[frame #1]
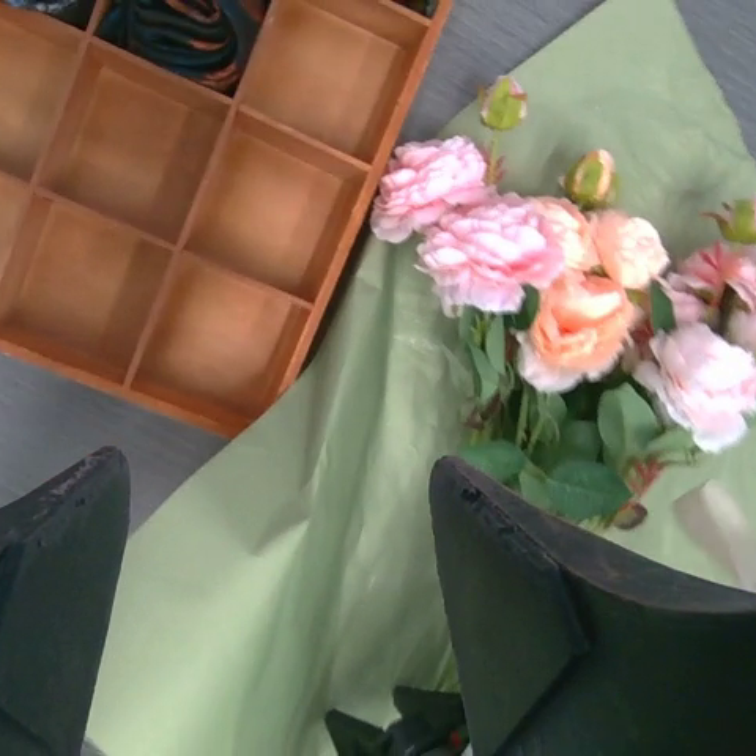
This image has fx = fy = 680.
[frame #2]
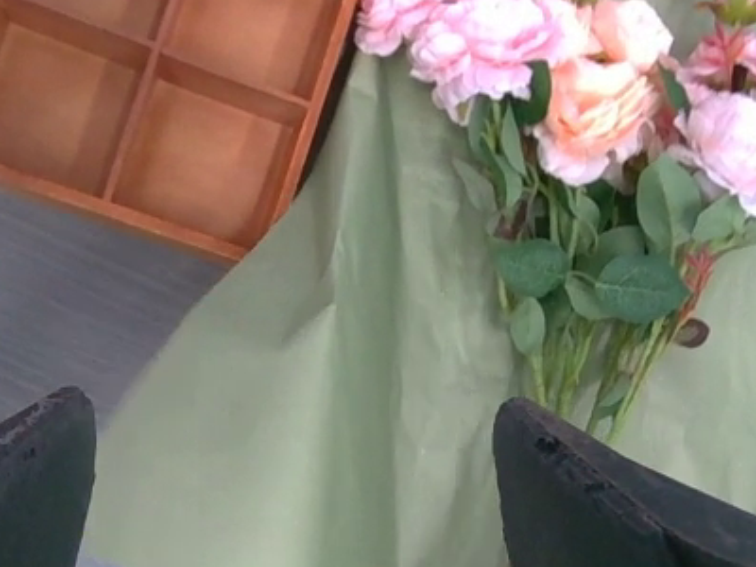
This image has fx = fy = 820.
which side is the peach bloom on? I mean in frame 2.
right

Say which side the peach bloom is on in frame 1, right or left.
right

